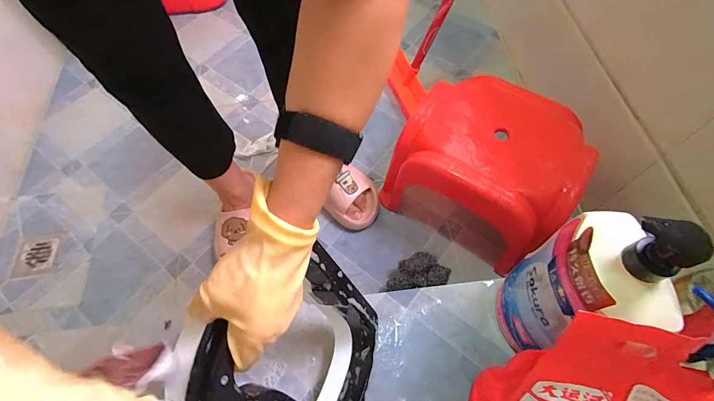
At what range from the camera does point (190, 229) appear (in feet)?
2.619

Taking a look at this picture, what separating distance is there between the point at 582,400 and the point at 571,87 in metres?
0.711

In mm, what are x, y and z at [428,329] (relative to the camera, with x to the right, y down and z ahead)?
(109, 198, 530)

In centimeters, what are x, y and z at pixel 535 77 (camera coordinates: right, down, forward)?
(47.3, -32.3, 93.0)

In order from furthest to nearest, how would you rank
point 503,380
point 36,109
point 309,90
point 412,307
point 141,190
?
point 36,109 > point 141,190 > point 412,307 > point 503,380 > point 309,90

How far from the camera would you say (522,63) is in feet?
3.200

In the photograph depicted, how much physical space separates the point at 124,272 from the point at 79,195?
0.261 meters

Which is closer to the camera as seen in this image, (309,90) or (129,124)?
(309,90)

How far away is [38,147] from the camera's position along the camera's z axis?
0.928 meters

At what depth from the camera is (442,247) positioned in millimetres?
765

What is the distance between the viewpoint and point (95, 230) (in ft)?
2.673

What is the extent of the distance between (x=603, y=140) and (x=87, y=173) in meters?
1.212

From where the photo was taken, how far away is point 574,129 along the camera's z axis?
62.7cm

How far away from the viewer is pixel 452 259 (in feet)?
2.470

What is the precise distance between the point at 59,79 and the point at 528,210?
1.285m

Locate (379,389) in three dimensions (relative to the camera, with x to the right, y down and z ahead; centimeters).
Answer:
(3.2, 26.9, 49.3)

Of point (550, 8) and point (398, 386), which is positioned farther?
point (550, 8)

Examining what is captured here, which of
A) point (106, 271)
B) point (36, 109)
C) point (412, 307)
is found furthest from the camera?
point (36, 109)

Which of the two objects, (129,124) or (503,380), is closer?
(503,380)

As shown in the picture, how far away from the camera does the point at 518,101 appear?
66.7 centimetres

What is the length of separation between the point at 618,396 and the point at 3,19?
142.9cm

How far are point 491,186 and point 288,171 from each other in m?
0.433

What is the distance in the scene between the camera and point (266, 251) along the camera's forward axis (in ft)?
0.860
